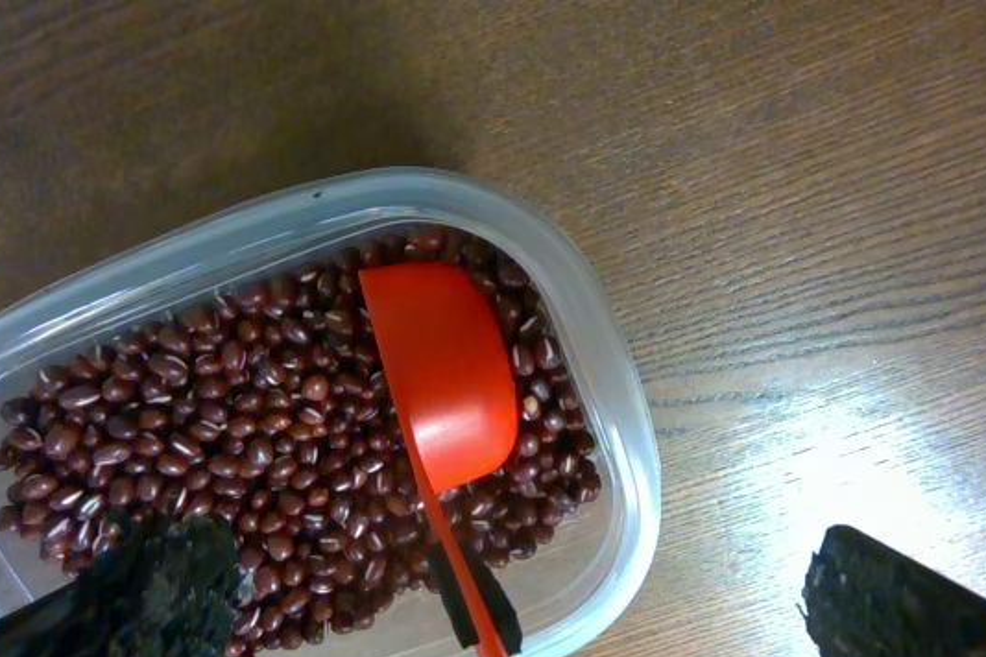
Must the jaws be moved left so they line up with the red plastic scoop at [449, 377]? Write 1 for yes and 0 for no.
1
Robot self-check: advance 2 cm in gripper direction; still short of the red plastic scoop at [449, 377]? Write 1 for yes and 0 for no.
1
